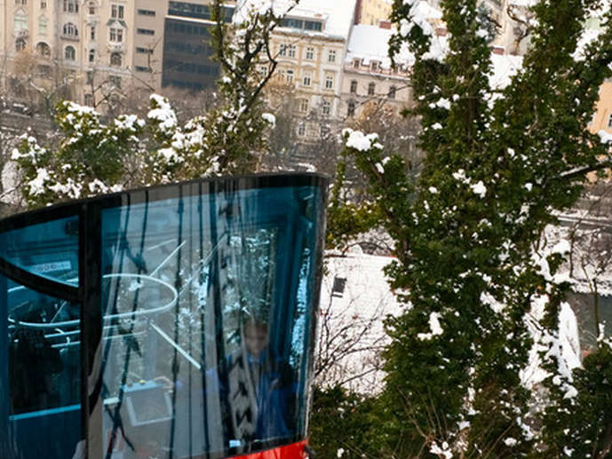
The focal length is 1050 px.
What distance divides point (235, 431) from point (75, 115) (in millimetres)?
14396

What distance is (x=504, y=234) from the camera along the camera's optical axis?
45.2 ft

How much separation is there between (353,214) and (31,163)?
687 centimetres

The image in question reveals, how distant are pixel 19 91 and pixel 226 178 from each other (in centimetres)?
5898

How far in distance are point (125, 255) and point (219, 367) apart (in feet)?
2.47

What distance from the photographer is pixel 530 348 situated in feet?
46.7

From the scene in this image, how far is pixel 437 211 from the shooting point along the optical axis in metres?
14.0

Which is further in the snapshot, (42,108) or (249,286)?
(42,108)

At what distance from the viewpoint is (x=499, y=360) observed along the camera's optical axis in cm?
1383

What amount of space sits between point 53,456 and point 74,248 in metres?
1.02

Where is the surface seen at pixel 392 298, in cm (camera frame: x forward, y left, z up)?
(2961, -241, -195)

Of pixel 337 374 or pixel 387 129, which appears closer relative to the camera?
pixel 337 374

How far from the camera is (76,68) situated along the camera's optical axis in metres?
70.2

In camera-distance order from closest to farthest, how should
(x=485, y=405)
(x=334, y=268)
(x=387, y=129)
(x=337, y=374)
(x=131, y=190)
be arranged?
1. (x=131, y=190)
2. (x=485, y=405)
3. (x=337, y=374)
4. (x=334, y=268)
5. (x=387, y=129)

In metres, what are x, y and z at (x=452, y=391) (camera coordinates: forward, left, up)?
(14.03, -1.94, -2.16)

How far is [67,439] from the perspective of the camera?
4892 millimetres

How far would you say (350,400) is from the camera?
15.9 m

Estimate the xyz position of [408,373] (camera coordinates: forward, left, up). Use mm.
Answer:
(14070, -1358, -1922)

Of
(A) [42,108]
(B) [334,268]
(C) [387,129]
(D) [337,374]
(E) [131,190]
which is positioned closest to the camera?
(E) [131,190]

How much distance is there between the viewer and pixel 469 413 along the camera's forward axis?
45.9 ft

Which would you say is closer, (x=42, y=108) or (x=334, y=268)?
(x=334, y=268)

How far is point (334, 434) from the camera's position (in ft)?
50.8

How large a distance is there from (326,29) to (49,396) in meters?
60.5
